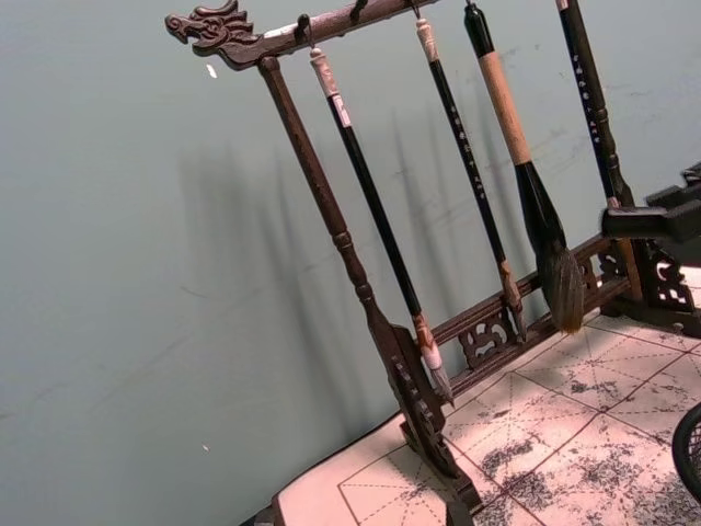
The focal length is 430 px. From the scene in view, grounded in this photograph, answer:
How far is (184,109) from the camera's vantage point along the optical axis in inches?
13.03

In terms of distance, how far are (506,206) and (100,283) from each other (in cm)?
36.9

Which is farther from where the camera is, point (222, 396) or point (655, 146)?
point (655, 146)

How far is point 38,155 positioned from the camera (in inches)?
11.99

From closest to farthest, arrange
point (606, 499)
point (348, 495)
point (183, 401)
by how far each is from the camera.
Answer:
point (606, 499) < point (348, 495) < point (183, 401)

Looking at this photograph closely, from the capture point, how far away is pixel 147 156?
0.327m

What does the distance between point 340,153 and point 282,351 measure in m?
0.180

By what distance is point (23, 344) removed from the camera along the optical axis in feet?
1.042

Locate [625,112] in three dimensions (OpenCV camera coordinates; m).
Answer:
(0.293, -0.154, 0.457)

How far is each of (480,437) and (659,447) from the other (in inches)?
3.94

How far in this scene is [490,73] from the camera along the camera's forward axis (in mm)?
277

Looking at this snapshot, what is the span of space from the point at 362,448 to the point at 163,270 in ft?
0.680

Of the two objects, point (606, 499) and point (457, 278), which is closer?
point (606, 499)

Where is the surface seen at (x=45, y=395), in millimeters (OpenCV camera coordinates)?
(-235, 106, 327)

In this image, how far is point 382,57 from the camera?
14.64 inches

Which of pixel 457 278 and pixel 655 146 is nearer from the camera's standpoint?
pixel 457 278

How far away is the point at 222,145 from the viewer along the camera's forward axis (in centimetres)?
34.3

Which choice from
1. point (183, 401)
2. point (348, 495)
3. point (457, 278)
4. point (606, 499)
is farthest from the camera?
point (457, 278)

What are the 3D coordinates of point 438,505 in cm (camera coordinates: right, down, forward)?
(5.2, 15.1, 26.0)

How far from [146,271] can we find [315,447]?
217 millimetres

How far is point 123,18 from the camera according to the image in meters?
0.311

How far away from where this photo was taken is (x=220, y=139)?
1.123 feet

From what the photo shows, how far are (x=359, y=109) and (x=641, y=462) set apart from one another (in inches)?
12.46
